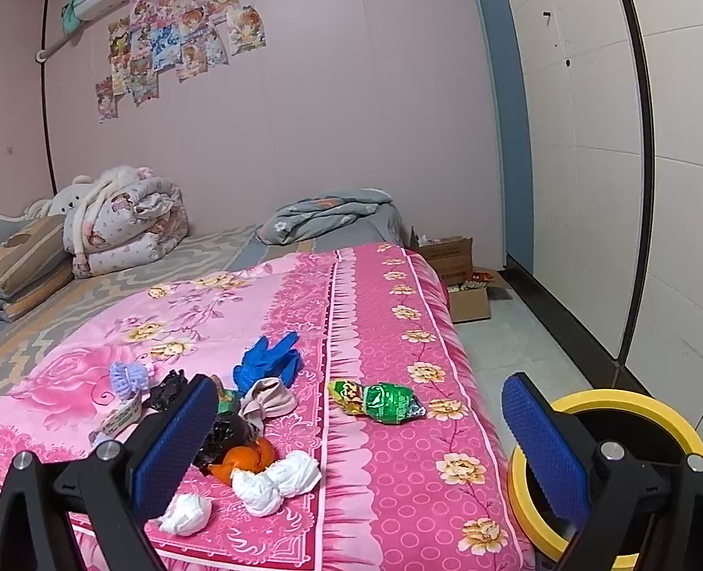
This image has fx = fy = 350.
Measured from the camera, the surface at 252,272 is 1.000 m away.
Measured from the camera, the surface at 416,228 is 1.885 m away.
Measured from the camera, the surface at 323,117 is 1.682 m away.
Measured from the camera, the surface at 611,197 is 0.818 m away.
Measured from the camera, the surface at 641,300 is 0.737 m away.
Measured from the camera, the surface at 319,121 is 1.691 m away.
